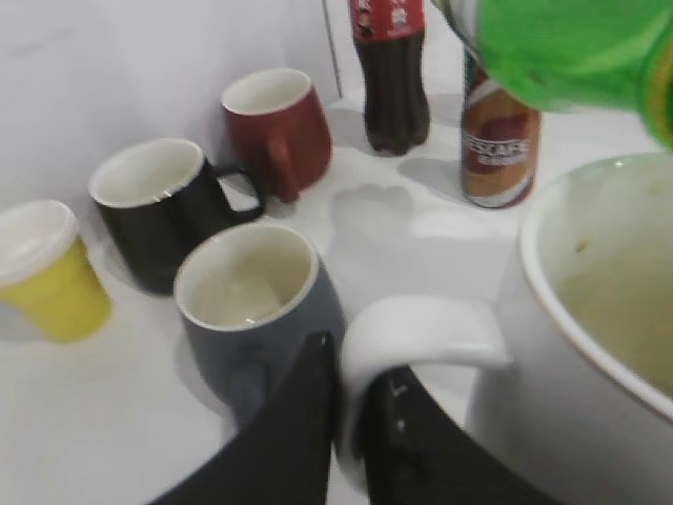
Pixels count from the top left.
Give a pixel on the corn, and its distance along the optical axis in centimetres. The camera can't see the corn from here.
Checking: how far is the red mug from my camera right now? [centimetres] Roughly 41.0 cm
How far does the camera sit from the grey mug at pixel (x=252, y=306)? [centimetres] Roughly 33.4 cm
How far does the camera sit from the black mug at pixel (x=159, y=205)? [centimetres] Roughly 34.4 cm
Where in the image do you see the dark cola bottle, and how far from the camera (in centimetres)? (x=391, y=73), 42.7 cm
